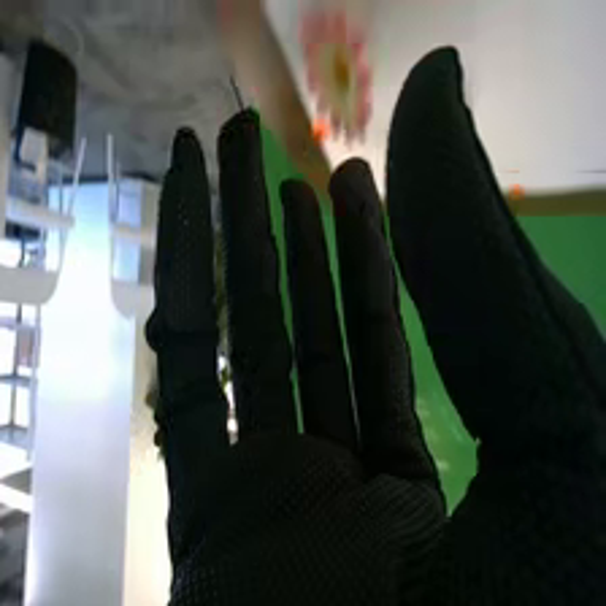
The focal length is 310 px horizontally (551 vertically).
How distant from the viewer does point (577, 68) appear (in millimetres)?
138

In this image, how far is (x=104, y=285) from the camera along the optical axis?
8.176 feet

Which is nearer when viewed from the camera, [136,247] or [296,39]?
[296,39]

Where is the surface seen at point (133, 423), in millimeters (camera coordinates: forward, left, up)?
(2385, 1349, -542)

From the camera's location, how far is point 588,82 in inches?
5.64

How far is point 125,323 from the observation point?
95.76 inches

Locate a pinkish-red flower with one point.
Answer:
(336, 71)

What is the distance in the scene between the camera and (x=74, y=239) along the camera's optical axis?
2.59 m

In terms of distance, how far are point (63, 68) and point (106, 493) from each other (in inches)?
68.37

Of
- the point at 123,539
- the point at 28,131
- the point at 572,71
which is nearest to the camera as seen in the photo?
the point at 572,71

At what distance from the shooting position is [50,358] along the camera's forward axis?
2.56 m

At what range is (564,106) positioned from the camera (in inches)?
6.16

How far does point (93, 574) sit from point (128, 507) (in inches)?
16.54

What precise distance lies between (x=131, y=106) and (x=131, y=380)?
117.5 cm

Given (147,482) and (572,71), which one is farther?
(147,482)

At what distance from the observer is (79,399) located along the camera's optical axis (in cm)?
247.5

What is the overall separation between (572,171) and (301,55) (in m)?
0.18

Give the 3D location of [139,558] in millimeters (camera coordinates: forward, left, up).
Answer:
(2408, 1322, -1154)
